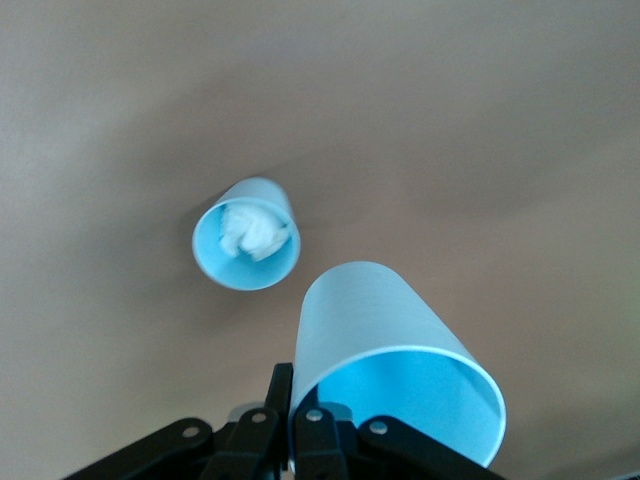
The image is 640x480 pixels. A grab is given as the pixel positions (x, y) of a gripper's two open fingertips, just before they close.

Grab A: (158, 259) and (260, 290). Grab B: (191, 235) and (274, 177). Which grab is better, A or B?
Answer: B

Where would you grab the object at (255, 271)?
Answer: [[202, 209], [302, 234]]

